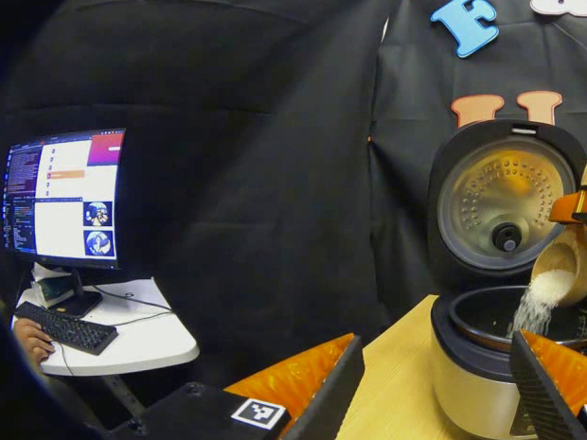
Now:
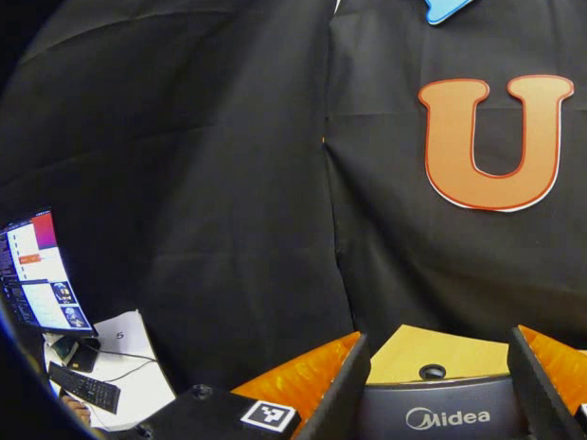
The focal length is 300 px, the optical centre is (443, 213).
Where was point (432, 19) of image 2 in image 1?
[461, 53]
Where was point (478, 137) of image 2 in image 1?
hidden
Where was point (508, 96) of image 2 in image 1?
[517, 105]
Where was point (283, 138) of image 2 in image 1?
[337, 132]
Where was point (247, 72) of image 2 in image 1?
[314, 75]
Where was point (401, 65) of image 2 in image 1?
[437, 84]
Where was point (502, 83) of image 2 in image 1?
[512, 97]
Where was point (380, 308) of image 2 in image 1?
[402, 284]
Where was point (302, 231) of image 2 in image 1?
[342, 210]
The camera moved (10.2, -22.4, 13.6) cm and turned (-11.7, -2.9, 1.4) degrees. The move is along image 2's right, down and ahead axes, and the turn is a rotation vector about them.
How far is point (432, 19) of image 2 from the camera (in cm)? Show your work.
In image 1: (461, 53)
Lens distortion: too large to triangulate
Depth by eye ≈ 55.3 cm
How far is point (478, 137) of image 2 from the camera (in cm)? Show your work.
In image 1: hidden, so can't triangulate
Depth by eye ≈ 55.5 cm
